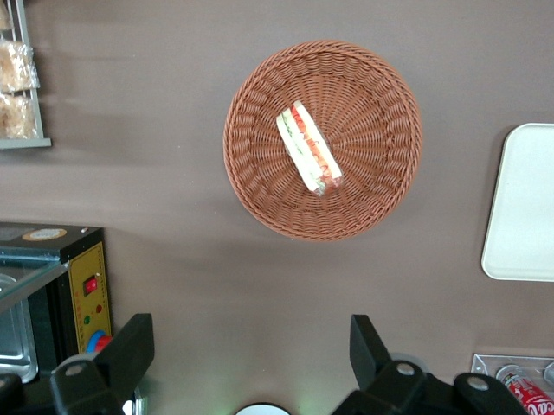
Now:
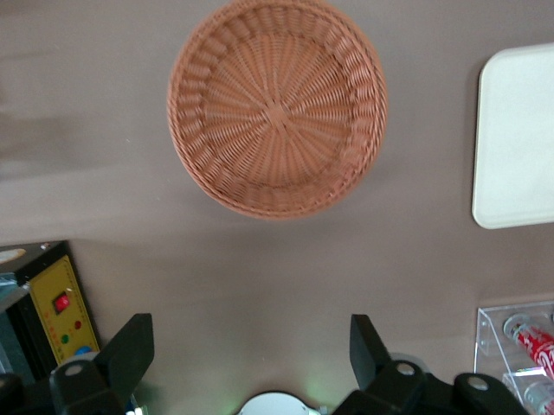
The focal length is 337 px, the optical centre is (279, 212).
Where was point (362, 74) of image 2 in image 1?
[402, 123]
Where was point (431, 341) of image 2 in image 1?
hidden
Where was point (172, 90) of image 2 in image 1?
[232, 109]
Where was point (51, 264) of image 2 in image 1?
[88, 248]
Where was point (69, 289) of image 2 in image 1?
[98, 274]
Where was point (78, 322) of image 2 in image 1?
[99, 306]
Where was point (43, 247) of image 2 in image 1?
[83, 231]
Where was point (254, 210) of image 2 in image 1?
[285, 228]
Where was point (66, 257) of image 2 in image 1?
[100, 243]
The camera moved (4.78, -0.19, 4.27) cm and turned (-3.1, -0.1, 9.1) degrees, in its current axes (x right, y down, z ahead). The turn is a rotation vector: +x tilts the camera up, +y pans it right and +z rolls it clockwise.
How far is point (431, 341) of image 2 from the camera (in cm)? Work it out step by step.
In image 1: hidden, so can't triangulate
Estimated depth ~ 62.5 cm
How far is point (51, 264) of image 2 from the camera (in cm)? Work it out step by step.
In image 1: (88, 248)
Lens distortion: small
Without the rotation = (88, 248) rotated by (3.1, 0.1, -9.1) degrees = (97, 259)
Parallax in x = 97 - 51 = 46 px
Pixels from centre = 97 - 279 = -182 px
Depth = (focal length * move right - pixels from centre * move ahead) / parallax = (337 * 4.78 - (-182) * 4.27) / 46 = (1610.86 - (-777.14)) / 46 = 2388 / 46 = 51.9 cm
